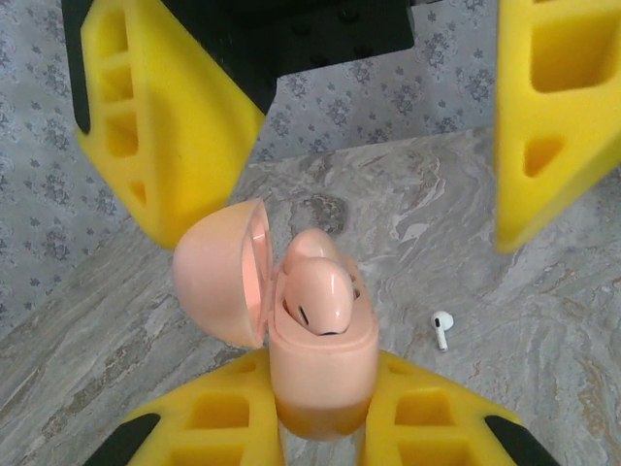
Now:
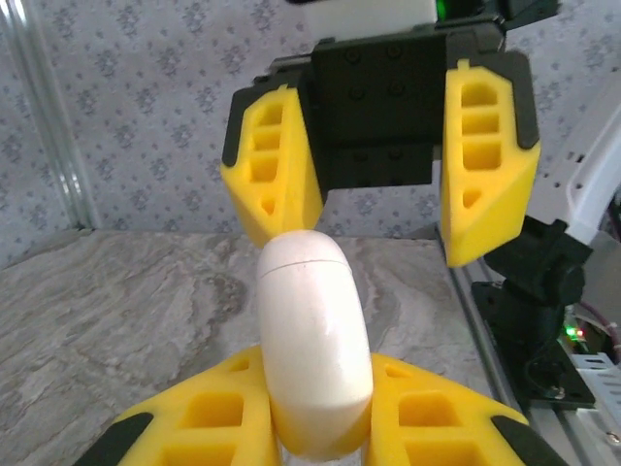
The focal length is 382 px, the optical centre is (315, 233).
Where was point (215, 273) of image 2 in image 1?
[312, 194]
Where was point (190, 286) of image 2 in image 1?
[287, 212]
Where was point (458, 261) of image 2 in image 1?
moved
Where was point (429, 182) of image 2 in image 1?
moved
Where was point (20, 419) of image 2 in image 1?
[147, 353]
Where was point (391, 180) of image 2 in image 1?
moved
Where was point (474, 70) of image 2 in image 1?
out of view
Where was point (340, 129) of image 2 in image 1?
out of view
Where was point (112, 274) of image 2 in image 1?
hidden
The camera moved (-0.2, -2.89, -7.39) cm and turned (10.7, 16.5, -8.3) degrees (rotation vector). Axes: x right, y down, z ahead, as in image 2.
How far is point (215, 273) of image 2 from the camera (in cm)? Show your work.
Match in image 1: (312, 194)
Lens distortion: small
Without the rotation = (312, 194) rotated by (-10.7, -16.5, 8.3) degrees = (199, 257)
Disparity in x = 199 - 215 = -16 px
Pixels from centre = 199 - 315 = -116 px
Depth = (focal length * move right - pixels from centre * move ahead) / disparity = (382 * (-0.2) - (-116) * (-7.39)) / (-16) = (-76.4 - 857.24) / (-16) = -933.64 / (-16) = 58.4 cm
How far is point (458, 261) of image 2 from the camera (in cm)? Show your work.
Match in image 1: it moved, so can't triangulate
Depth: about 10.6 cm
